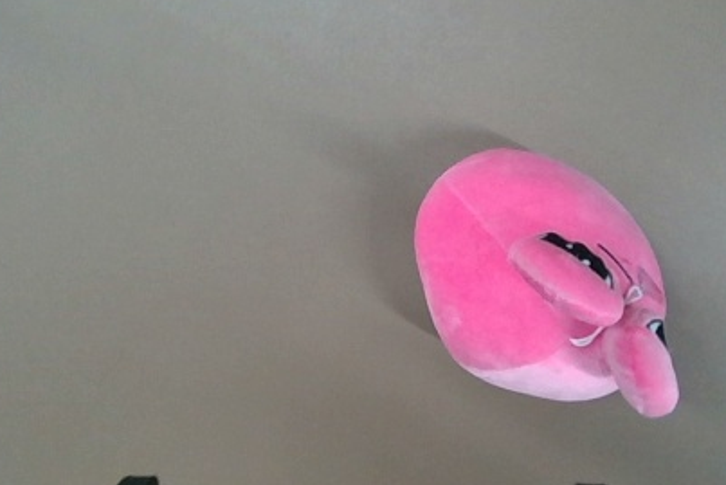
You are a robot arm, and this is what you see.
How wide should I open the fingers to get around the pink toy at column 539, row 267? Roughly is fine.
16 centimetres.

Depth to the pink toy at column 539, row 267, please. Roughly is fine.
35 centimetres.

